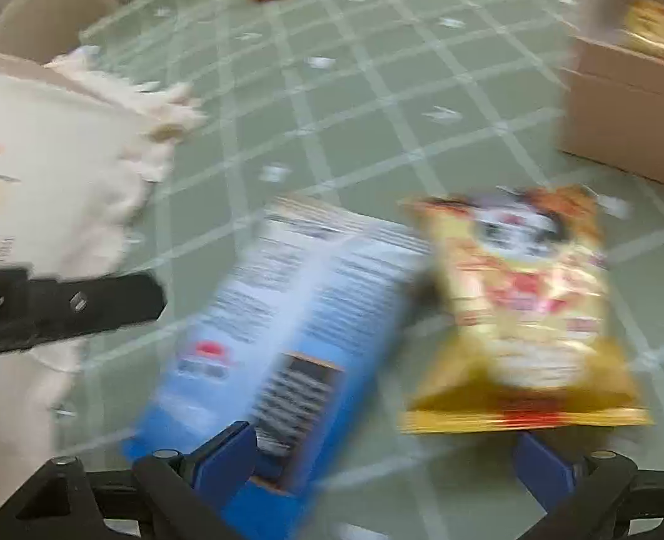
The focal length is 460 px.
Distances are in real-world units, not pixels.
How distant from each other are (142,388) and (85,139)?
18.2 centimetres

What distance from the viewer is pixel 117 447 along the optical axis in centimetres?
19.8

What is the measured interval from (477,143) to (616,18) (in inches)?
6.74

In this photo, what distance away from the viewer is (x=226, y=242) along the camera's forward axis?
245 mm

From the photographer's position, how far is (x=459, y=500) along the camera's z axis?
5.72 inches

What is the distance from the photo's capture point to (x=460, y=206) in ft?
0.562

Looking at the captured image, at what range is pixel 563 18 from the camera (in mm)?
279

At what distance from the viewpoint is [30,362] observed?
0.234 metres

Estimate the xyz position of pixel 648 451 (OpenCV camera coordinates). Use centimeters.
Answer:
(11.4, 6.4, 13.2)

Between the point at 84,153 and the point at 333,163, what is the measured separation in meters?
0.175

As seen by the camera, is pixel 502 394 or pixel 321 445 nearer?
pixel 502 394

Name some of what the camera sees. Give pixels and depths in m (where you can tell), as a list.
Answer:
- blue snack packet (289, 334)
- yellow snack packet (527, 309): 0.133 m

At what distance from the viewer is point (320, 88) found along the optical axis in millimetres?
296

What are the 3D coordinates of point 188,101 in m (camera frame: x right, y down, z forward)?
(-0.113, -0.131, 0.335)

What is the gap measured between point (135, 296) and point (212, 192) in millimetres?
137

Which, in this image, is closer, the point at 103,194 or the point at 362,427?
the point at 362,427

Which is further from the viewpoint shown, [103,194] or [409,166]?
[103,194]

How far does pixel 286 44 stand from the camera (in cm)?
34.6
